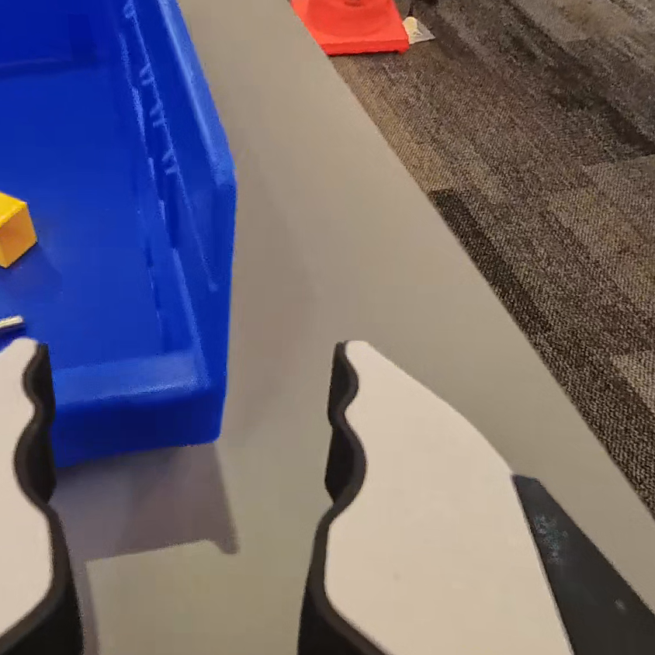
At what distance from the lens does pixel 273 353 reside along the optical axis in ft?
0.747

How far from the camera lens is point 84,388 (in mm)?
147

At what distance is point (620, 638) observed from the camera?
2.88 inches

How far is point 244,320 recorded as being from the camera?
0.236 m

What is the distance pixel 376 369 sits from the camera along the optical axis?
11.8 cm

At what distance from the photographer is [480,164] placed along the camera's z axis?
5.079ft

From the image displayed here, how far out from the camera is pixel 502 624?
72 mm

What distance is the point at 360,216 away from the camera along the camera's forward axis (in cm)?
28.6

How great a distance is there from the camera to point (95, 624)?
0.154 meters
